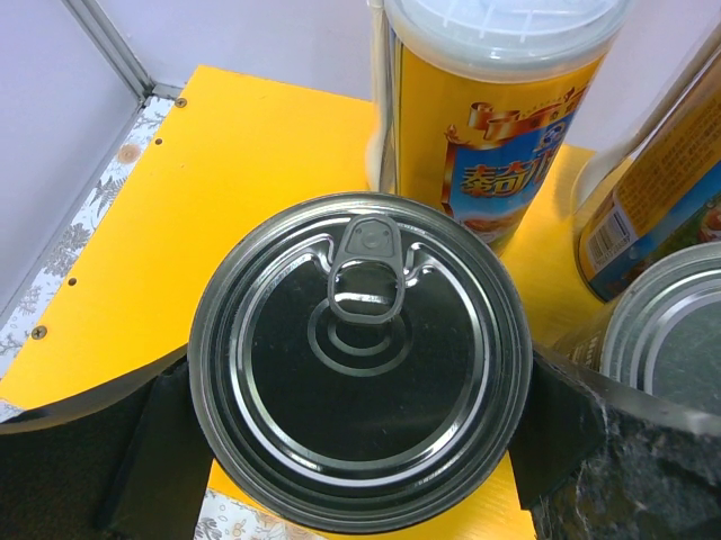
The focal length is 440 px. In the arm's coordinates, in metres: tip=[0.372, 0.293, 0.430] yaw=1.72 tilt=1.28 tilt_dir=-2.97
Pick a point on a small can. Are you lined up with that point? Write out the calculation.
Small can: at (358, 349)
Spot straight below the gripper: (362, 330)
Error right in the picture ≈ 0.003 m
Error up in the picture ≈ -0.017 m
Picture right, in the arm's axes = (cos(yaw), sin(yaw)) = (cos(1.72), sin(1.72)) = (-0.149, 0.989)
Picture up, in the arm's axes = (-sin(yaw), cos(yaw)) = (-0.989, -0.149)
Move = error right × picture right + error up × picture up = 0.003 × (-0.149, 0.989) + (-0.017) × (-0.989, -0.149) = (0.016, 0.005) m
Goal = tip + move = (0.372, 0.293) + (0.016, 0.005) = (0.388, 0.298) m
Length of the move = √(0.016² + 0.005²) = 0.017 m
Lined up (within 0.02 m)? 0.017 < 0.02, so yes
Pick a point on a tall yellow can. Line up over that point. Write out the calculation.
Tall yellow can: at (481, 81)
Spot straight below the gripper: (362, 330)
Error right in the picture ≈ 0.036 m
Error up in the picture ≈ 0.048 m
Picture right, in the arm's axes = (cos(yaw), sin(yaw)) = (cos(1.72), sin(1.72)) = (-0.149, 0.989)
Picture up, in the arm's axes = (-sin(yaw), cos(yaw)) = (-0.989, -0.149)
Move = error right × picture right + error up × picture up = 0.036 × (-0.149, 0.989) + 0.048 × (-0.989, -0.149) = (-0.053, 0.028) m
Goal = tip + move = (0.372, 0.293) + (-0.053, 0.028) = (0.319, 0.321) m
Length of the move = √((-0.053)² + 0.028²) = 0.060 m
Already lined up (within 0.02 m)? 0.060 ≥ 0.02, so no
